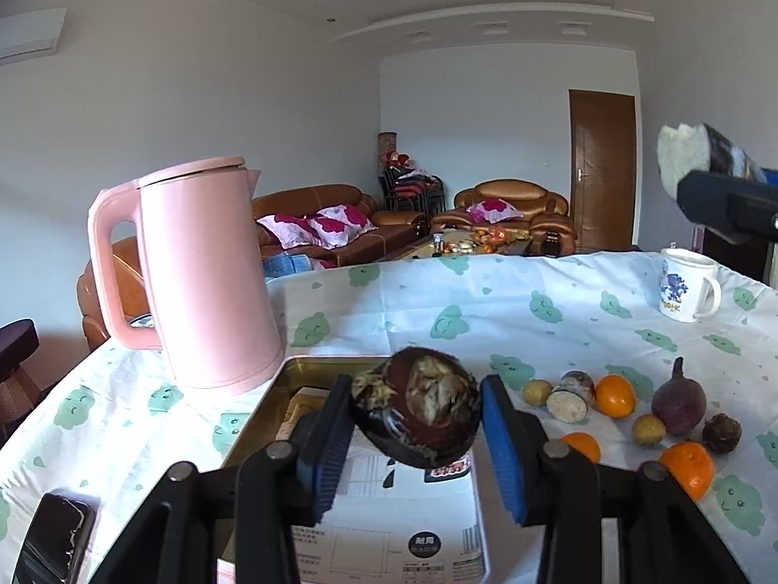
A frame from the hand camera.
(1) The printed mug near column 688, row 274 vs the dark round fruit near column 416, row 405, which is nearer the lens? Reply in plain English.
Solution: Going with the dark round fruit.
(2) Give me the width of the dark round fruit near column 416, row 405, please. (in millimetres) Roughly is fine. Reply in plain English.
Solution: Somewhere near 39 mm.
